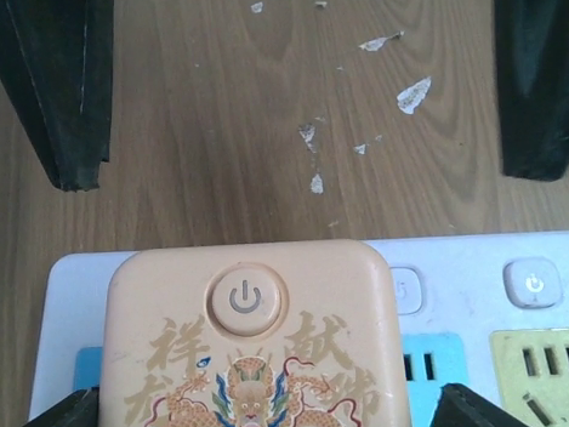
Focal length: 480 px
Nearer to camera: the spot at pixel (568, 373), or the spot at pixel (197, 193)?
the spot at pixel (568, 373)
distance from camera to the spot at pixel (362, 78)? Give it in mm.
roughly 224 mm
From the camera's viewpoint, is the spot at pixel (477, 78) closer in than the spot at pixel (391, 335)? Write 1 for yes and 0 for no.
0
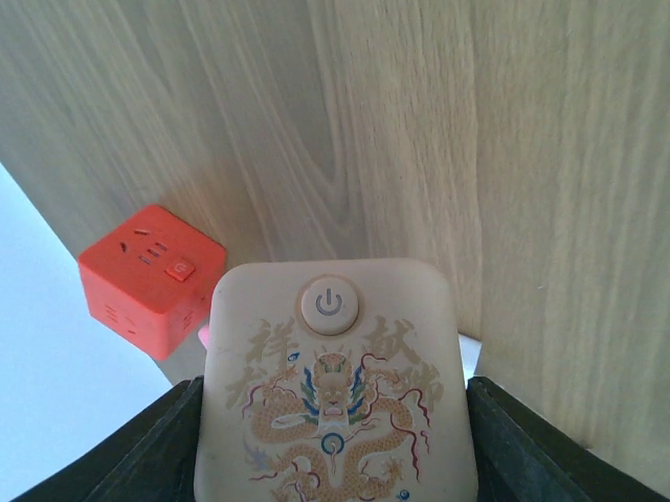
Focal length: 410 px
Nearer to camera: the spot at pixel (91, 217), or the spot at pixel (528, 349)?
the spot at pixel (528, 349)
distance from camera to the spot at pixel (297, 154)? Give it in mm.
roughly 182 mm
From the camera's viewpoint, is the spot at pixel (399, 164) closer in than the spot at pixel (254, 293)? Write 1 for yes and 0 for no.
0
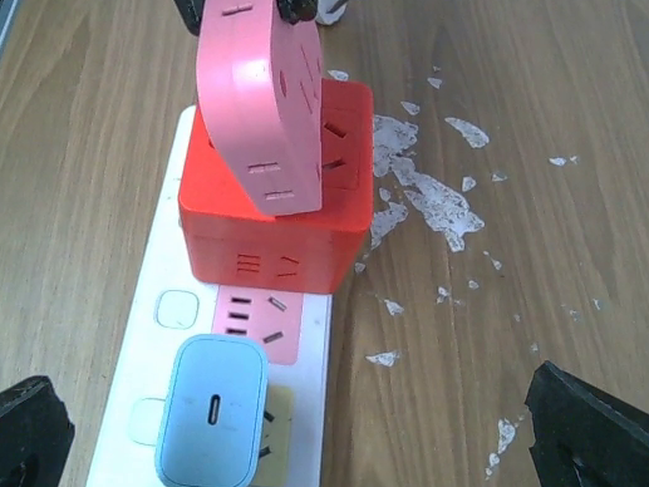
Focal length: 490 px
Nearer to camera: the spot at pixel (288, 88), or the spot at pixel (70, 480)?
the spot at pixel (288, 88)
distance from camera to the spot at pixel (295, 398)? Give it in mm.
roughly 179 mm
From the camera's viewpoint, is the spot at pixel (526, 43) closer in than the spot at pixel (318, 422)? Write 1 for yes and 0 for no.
0
